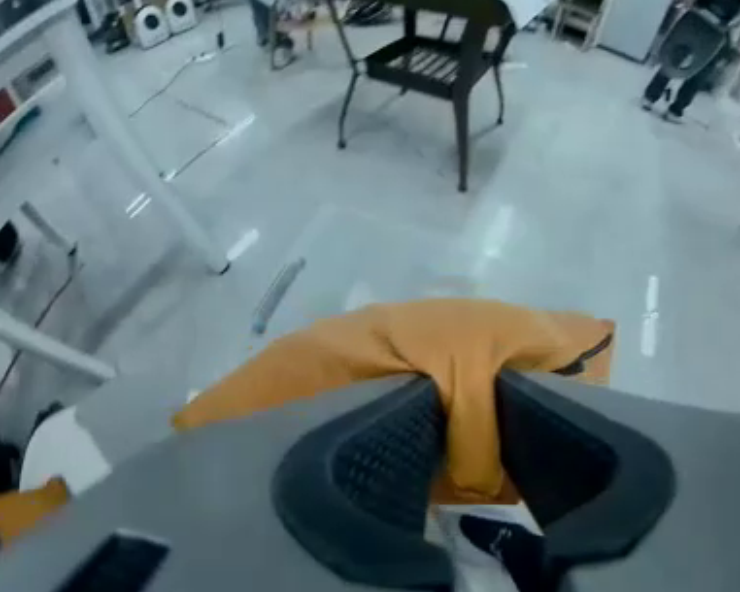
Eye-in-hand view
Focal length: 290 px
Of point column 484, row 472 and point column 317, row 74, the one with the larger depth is point column 317, row 74.
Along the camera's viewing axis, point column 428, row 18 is 196.3 cm out.
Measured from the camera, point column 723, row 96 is 111.2 cm away.
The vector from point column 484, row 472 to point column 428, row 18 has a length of 324.9 cm.
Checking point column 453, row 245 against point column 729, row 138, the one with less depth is point column 453, row 245.
